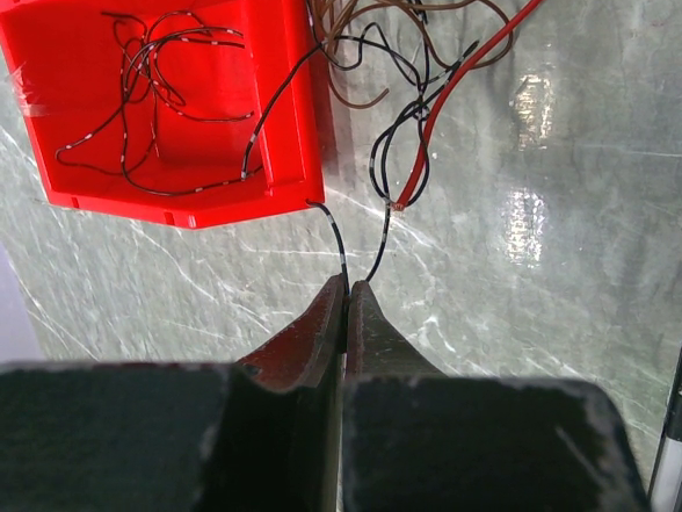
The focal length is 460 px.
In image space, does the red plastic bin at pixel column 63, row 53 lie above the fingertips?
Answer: Yes.
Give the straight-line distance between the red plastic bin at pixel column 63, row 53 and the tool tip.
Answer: 25.3 cm.
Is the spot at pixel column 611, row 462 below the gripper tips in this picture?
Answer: Yes.
